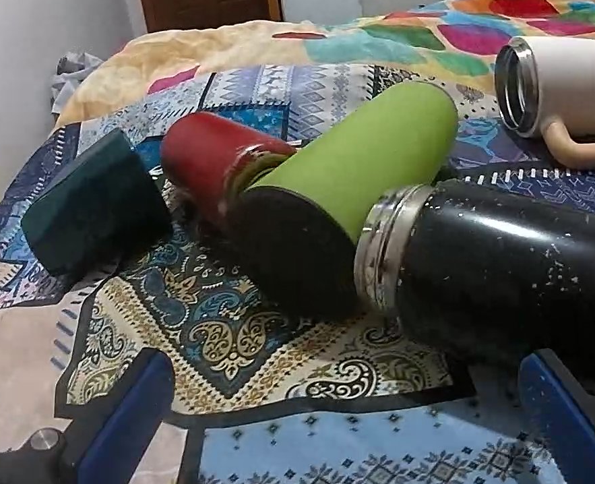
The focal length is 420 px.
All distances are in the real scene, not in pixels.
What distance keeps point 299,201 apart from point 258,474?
0.095 metres

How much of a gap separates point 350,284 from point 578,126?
0.236 metres

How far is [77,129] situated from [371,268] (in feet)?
2.160

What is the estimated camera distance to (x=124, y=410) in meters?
0.083

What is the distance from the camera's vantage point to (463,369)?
142 millimetres

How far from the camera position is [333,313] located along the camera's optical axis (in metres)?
0.170

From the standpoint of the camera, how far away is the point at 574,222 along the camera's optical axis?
0.344 feet

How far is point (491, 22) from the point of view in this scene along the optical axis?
0.745m

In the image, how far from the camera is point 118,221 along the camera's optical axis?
0.228 meters

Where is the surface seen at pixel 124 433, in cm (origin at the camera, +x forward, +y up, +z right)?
(8.1, -4.3, -4.0)

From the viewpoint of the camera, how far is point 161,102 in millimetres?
549

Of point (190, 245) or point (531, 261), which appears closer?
point (531, 261)

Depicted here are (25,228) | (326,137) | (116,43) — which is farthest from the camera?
(116,43)

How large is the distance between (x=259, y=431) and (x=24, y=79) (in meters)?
1.765

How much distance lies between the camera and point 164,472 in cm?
12.5

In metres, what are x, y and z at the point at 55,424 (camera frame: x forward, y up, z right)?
(0.149, -0.080, -0.110)

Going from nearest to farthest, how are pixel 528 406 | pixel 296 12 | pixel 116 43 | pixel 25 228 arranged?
pixel 528 406 < pixel 25 228 < pixel 296 12 < pixel 116 43

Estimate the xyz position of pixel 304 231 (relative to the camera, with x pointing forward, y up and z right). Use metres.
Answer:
(0.150, 0.004, 0.003)

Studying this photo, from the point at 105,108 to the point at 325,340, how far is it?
63.1cm

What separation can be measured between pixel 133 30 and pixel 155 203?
9.123 ft

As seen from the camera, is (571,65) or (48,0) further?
(48,0)

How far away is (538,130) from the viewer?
0.261m

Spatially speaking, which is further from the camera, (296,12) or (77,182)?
(296,12)
